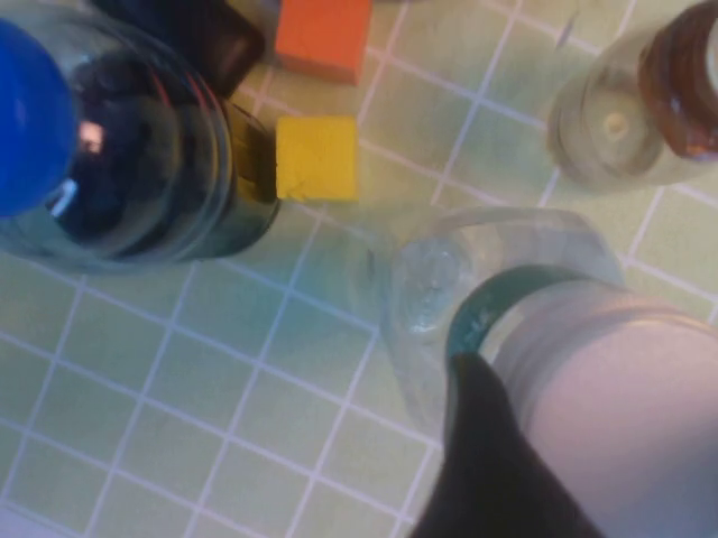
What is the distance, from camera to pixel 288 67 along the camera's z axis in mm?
357

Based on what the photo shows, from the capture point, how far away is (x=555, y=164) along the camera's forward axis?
0.357 metres

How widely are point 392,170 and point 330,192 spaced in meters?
0.047

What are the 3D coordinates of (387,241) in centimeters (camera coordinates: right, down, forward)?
(2.0, -1.9, 36.4)

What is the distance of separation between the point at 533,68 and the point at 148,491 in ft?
1.000

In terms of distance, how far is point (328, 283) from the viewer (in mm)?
366

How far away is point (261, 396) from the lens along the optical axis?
0.367 meters

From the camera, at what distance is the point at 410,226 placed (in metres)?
0.363

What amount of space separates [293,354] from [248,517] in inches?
3.56

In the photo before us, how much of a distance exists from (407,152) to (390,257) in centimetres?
5.7

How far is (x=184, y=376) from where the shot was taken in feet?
1.211

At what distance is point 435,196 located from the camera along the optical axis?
1.186 feet

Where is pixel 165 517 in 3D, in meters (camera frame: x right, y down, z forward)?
(-0.100, 0.130, 0.368)

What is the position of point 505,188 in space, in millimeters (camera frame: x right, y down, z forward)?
(83, -47, 359)

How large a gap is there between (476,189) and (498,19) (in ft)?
0.291

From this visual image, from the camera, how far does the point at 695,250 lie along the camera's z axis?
0.355m

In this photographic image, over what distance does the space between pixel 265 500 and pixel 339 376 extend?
7.8 cm

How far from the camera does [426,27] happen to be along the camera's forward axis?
35.7 cm
